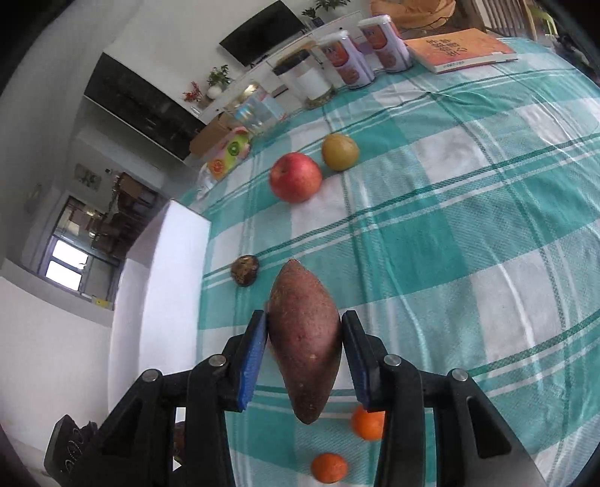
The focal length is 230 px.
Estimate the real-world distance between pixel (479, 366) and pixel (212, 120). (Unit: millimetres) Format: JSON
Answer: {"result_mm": 3067}
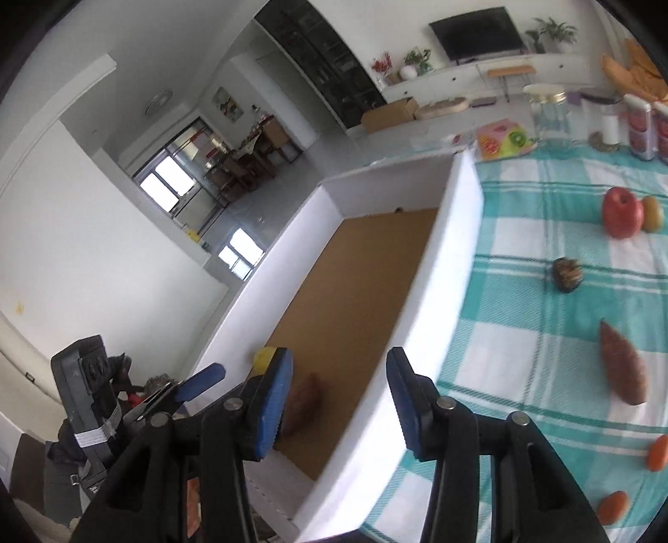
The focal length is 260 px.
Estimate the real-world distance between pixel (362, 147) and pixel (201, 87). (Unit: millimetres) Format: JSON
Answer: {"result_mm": 3762}
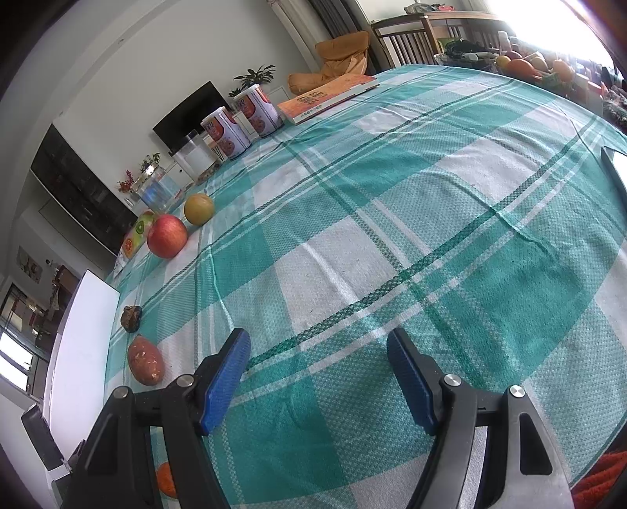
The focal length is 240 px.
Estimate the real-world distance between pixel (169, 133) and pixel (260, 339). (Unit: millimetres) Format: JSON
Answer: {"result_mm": 3031}
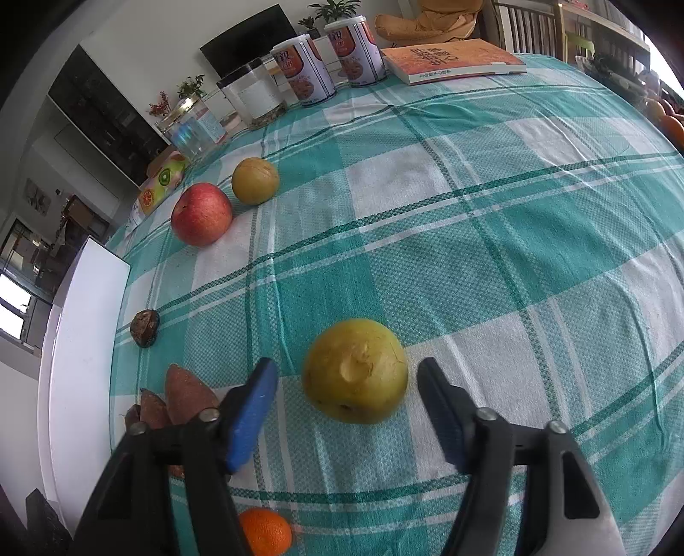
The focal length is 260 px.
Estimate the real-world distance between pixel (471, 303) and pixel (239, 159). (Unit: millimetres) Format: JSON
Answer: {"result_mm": 358}
